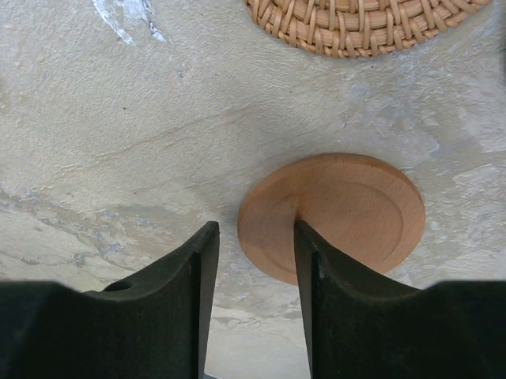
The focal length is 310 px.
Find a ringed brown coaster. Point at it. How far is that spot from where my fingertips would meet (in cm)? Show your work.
Where the fingertips would meet: pixel (255, 226), depth ≈ 15.0 cm
Ringed brown coaster: pixel (357, 200), depth ≈ 14.0 cm
Ahead = object depth - fingertip depth = 14.0 - 15.0 = -1.0 cm
Right of the fingertips ≈ 4.6 cm
Down from the fingertips ≈ -1.3 cm
Total distance = √(ahead² + right² + down²) = √((-1.0)² + 4.6² + (-1.3)²) = 4.9 cm
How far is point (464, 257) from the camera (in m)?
0.17
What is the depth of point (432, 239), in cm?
16.2
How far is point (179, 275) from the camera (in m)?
0.08
